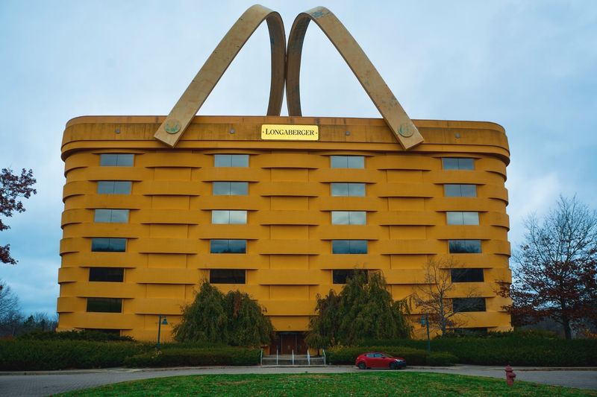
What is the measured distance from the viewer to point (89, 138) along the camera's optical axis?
44.3 meters

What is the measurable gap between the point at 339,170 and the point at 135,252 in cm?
1929

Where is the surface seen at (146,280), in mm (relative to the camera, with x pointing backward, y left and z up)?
(-41656, 12875, -6960)

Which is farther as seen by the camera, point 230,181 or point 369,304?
point 230,181

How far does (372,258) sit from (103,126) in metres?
26.9

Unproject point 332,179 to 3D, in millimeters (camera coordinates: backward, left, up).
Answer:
(-44062, -3045, 1740)

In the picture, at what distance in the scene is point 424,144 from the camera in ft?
147

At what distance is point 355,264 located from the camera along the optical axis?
42594 mm

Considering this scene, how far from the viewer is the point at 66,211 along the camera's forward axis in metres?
44.2

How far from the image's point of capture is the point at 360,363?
29.9 meters

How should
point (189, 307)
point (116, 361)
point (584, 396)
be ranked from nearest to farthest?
point (584, 396) < point (116, 361) < point (189, 307)

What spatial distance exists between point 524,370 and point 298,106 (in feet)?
112

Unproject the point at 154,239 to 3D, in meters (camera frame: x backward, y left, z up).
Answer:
(-42.38, 12.39, -3.54)

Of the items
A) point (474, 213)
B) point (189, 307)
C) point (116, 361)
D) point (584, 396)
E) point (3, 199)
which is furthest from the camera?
point (474, 213)

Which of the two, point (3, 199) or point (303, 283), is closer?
point (3, 199)

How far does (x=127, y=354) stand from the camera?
31922 millimetres

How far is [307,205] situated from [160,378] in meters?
23.6

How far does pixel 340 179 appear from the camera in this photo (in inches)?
1738

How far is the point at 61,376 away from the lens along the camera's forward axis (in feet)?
86.8

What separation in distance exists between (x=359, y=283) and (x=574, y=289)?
14794 mm

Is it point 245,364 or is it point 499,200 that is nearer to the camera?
point 245,364

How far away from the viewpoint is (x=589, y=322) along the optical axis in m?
34.6

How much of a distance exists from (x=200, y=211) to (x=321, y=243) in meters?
11.0
